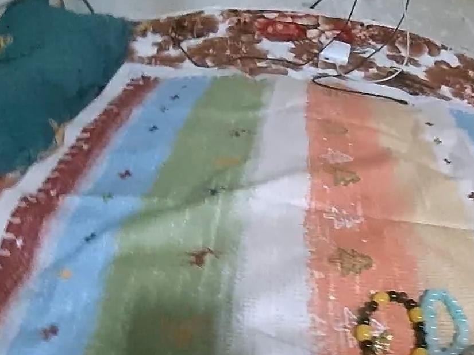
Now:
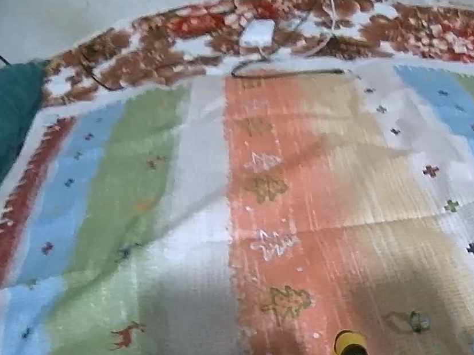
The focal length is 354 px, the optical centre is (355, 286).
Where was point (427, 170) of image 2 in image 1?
[471, 194]
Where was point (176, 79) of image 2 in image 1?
[259, 72]
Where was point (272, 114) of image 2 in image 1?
[346, 122]
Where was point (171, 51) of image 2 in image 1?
[256, 47]
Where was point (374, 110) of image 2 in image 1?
[431, 140]
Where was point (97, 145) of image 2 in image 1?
[183, 106]
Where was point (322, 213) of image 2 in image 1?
[384, 206]
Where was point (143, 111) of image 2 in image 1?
[228, 90]
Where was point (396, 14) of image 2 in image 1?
[458, 63]
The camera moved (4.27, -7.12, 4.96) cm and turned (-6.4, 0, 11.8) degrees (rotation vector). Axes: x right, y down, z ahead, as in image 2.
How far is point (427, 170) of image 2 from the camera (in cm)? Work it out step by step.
In image 1: (471, 194)
Lens distortion: too large to triangulate
Depth by eye ≈ 39.6 cm
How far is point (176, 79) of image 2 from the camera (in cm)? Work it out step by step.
In image 1: (259, 72)
Lens distortion: too large to triangulate
Depth by eye ≈ 49.8 cm
